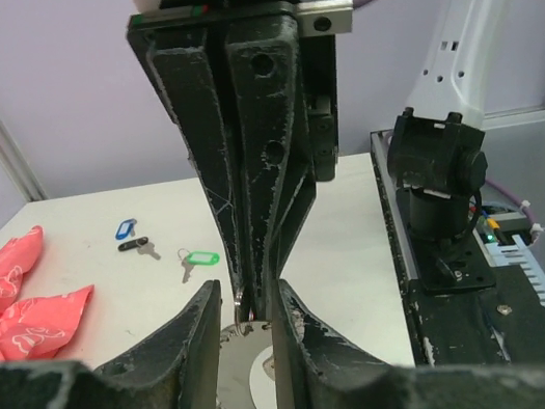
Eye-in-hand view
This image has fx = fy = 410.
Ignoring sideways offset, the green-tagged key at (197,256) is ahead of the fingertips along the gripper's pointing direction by 25.6cm.
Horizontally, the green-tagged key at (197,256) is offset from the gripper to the left.
